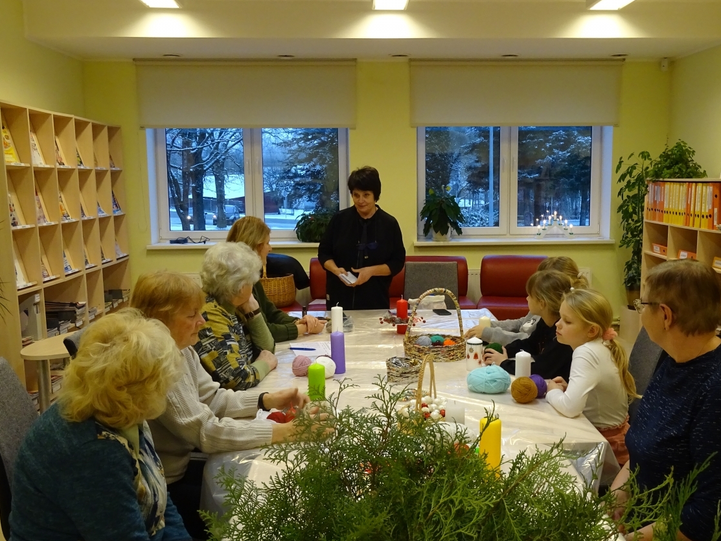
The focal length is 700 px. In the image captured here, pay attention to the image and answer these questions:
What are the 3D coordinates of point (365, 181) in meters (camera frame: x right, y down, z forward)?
(0.03, -0.56, 4.41)

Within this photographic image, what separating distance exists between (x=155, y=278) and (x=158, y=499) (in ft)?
2.25

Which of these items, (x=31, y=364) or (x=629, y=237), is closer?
(x=31, y=364)

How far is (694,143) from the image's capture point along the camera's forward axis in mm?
5892

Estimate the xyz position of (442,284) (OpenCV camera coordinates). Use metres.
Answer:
(0.59, 0.10, 4.99)

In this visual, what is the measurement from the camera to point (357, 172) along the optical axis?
4.42m

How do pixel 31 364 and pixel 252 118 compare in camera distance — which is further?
pixel 252 118

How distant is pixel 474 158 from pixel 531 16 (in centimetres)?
177

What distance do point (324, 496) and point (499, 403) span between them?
1.70 meters

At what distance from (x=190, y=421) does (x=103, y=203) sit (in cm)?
440

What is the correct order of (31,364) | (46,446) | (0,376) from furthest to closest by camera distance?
(31,364), (0,376), (46,446)

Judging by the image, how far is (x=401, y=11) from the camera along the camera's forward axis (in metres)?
5.29

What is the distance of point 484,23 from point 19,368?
3974mm

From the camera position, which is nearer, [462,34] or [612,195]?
[462,34]

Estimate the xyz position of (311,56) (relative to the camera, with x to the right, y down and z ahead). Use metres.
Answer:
(-0.42, -1.88, 6.20)

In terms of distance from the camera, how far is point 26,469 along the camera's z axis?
1594 mm

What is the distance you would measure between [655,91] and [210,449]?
5.72 m

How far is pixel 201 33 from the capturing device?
17.3ft

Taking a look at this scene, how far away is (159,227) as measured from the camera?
6.85 m

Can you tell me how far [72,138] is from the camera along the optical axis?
5.27 metres

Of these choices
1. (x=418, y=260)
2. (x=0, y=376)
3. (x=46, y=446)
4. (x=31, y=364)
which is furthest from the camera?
(x=418, y=260)

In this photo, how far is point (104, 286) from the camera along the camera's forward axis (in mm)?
6428

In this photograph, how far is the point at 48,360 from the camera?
4105 mm
